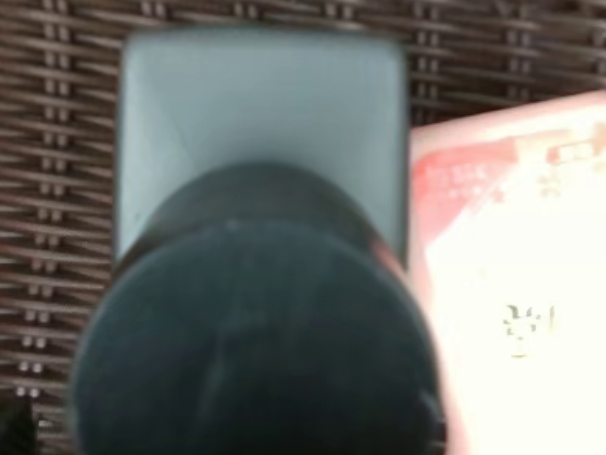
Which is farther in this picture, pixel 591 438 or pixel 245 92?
pixel 591 438

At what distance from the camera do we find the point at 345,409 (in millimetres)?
81

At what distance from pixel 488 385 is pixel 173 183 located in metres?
0.10

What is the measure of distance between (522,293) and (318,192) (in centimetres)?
9.3

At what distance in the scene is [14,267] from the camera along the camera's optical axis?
0.21m

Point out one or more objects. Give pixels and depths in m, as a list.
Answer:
- dark pump bottle (259,359): 0.080 m
- pink bottle (544,296): 0.181 m

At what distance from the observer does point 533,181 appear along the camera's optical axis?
7.01 inches

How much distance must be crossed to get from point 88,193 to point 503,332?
0.10m

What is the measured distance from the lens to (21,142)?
0.684 ft

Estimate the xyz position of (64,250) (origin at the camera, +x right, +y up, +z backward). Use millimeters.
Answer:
(-53, -5, -213)

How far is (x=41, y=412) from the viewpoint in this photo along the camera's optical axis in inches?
8.55

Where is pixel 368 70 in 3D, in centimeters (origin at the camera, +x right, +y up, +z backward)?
(0.8, 1.8, -10.9)

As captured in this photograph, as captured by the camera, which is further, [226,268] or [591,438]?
[591,438]

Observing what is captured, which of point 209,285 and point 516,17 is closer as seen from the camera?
point 209,285

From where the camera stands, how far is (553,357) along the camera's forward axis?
18.3cm

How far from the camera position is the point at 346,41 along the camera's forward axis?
0.11 meters

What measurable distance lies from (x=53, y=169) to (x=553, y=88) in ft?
0.37

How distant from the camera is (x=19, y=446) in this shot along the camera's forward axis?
0.11 metres
